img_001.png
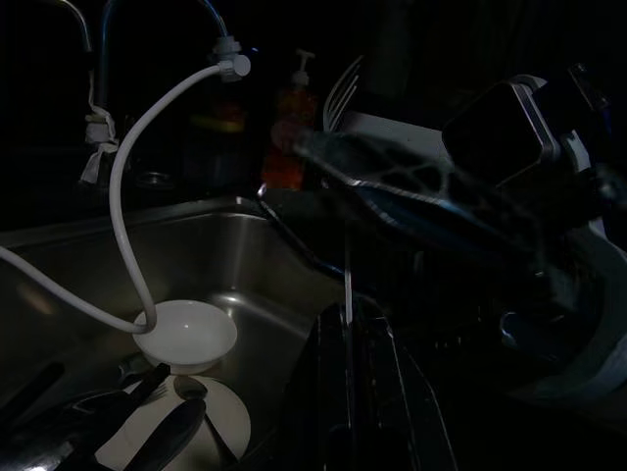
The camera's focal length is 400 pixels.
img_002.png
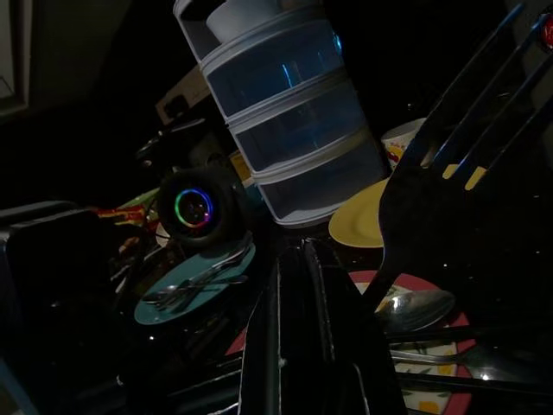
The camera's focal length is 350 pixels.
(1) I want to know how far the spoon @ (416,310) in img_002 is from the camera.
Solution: ~0.277 m
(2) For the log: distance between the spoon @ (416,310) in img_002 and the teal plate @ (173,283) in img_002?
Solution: ~0.434 m
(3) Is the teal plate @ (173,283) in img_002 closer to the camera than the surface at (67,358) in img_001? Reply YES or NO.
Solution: NO
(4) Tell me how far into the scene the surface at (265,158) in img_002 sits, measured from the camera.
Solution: ~0.612 m
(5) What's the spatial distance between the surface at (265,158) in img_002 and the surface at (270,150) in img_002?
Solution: ~0.017 m
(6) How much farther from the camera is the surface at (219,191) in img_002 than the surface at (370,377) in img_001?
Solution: 0.529 m
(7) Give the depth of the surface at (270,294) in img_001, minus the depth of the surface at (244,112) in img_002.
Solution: 0.144 m
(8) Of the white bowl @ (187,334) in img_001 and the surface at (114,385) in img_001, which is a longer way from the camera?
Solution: the white bowl @ (187,334) in img_001
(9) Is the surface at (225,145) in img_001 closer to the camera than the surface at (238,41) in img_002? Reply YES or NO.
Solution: NO
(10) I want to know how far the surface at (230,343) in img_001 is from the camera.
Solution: ~0.587 m
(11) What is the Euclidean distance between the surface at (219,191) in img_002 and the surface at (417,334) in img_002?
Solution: ~0.423 m
